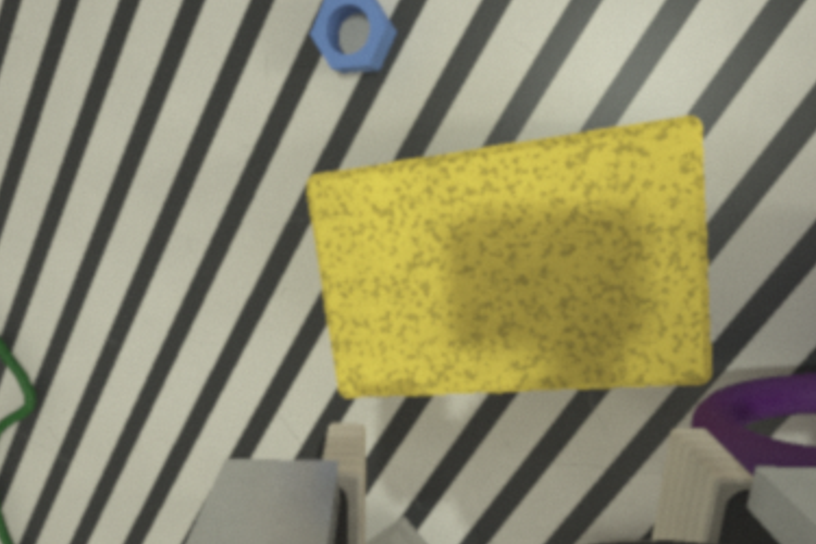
Would the sponge at (x=521, y=266) remain out ahead of the end effector after it moves 2.6 centimetres forward? Answer yes or no.

yes

What planar move lines the claw up with the nut at (x=334, y=22), no forward motion (centimeters)?

The horizontal and vertical correction to target the nut at (x=334, y=22) is 3.8 centimetres to the left and 8.7 centimetres up.

left or right for pixel (x=18, y=347)

Compared with the jaws, pixel (x=18, y=347) is off to the left.

Tell me whether the jaws would still fall short of the nut at (x=334, y=22) once pushed 5 centimetres along their axis. Answer yes or no.

yes

The sponge at (x=521, y=266) is the target. How far do I shift sideways and vertically to align (centimeters)?

For a straight-on approach to the sponge at (x=521, y=266), shift the end effector 1.0 centimetres to the right and 2.8 centimetres up.

